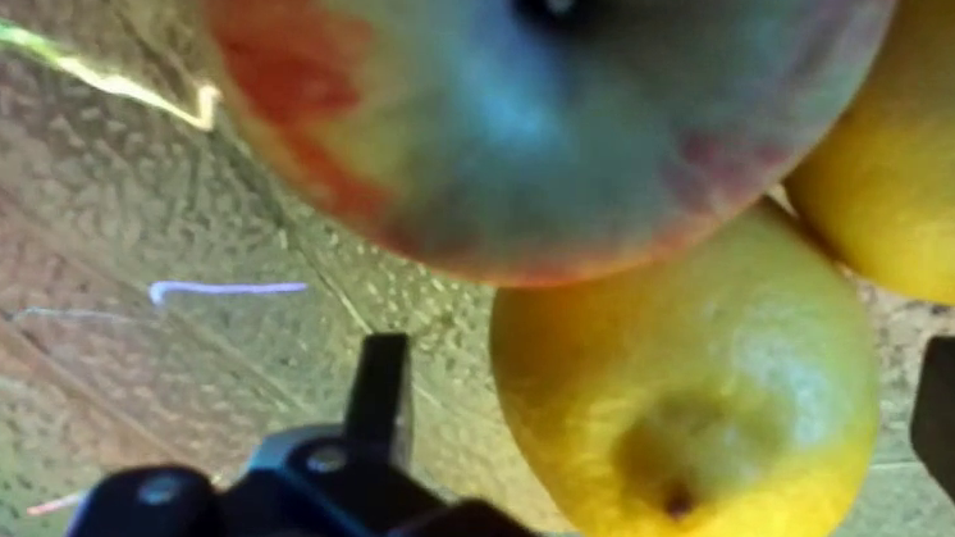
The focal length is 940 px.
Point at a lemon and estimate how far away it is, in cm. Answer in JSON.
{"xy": [684, 369], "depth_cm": 12.9}
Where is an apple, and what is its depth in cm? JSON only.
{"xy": [547, 19], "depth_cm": 9.8}
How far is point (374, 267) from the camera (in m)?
0.178
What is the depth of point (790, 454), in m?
0.129
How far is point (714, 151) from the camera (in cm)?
10.5
